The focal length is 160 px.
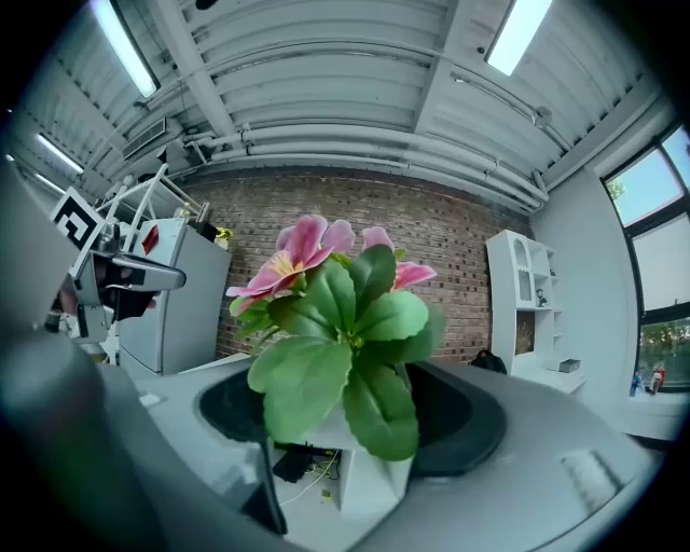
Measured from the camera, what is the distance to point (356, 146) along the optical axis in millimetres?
1186

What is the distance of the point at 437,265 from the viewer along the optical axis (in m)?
1.26

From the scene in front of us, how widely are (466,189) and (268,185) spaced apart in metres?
2.11

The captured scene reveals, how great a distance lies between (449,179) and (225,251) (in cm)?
215.8

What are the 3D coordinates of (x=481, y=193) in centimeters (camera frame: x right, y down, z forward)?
(158.8, -95.6, 146.1)

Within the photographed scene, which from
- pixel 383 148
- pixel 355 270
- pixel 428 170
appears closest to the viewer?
pixel 355 270

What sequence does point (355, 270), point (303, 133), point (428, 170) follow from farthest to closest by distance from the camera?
point (428, 170) > point (303, 133) > point (355, 270)

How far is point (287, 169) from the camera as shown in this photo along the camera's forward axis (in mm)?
1439

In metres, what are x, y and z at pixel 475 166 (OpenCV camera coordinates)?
(1.299, -1.083, 1.183)

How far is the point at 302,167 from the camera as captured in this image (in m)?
1.45

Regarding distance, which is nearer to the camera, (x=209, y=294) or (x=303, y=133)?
(x=209, y=294)

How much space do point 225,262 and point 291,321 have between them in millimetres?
1360

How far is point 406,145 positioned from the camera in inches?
46.50

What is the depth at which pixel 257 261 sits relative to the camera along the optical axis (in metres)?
1.22

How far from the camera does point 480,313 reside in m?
1.19

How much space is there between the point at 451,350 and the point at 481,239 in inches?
44.41

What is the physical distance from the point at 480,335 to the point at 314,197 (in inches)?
75.92

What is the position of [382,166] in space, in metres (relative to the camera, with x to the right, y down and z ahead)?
(0.367, -1.091, 1.440)

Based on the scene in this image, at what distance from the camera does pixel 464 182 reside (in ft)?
4.37

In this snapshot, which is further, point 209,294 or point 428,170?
point 428,170

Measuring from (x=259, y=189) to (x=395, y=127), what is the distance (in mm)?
1485

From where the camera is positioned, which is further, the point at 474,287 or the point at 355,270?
the point at 474,287

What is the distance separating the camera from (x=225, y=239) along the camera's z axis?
1061 millimetres
